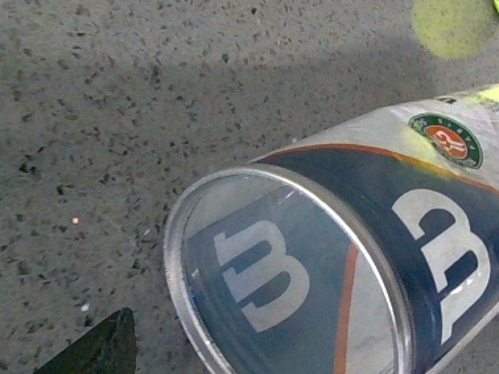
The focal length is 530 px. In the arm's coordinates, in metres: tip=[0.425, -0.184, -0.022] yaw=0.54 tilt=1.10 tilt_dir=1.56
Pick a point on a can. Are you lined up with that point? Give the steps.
Can: pixel (434, 241)
Spot straight below the gripper: (153, 351)
Offset right in the picture ~ 0.027 m
Offset up in the picture ~ 0.024 m
Picture right, in the arm's axes = (cos(yaw), sin(yaw)) = (cos(0.54), sin(0.54)) = (0.858, 0.514)
Picture up, in the arm's axes = (-sin(yaw), cos(yaw)) = (-0.514, 0.858)
Move = offset right * picture right + offset up * picture up = 0.027 * (0.858, 0.514) + 0.024 * (-0.514, 0.858) = (0.011, 0.034) m
New position = tip + move = (0.425, -0.184) + (0.011, 0.034) = (0.436, -0.150) m
Distance to move = sqrt(0.011**2 + 0.034**2) = 0.036 m
Lined up (within 0.02 m)? 0.036 >= 0.02, so no
